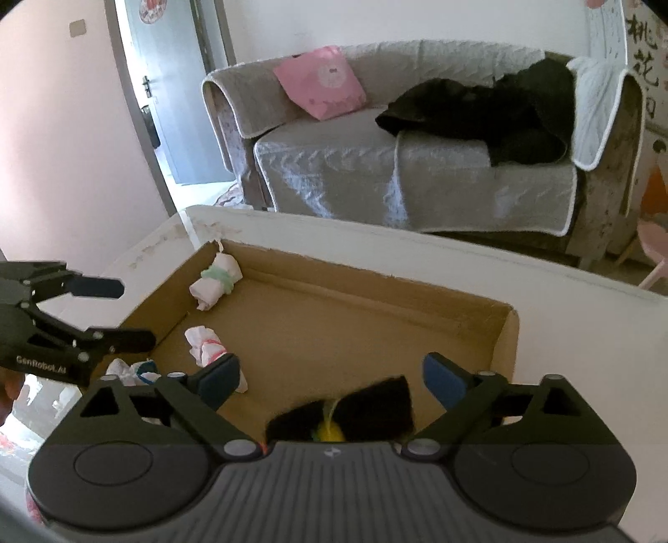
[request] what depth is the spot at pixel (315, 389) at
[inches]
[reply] Estimated at 9.1 in.
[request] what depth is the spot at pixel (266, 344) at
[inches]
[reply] Estimated at 10.8 in.
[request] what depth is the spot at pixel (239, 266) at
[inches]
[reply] Estimated at 13.8 in.
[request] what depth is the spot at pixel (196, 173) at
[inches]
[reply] Estimated at 84.0 in.
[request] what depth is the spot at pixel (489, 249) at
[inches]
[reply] Estimated at 12.9 in.
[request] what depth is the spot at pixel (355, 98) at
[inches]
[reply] Estimated at 48.4 in.
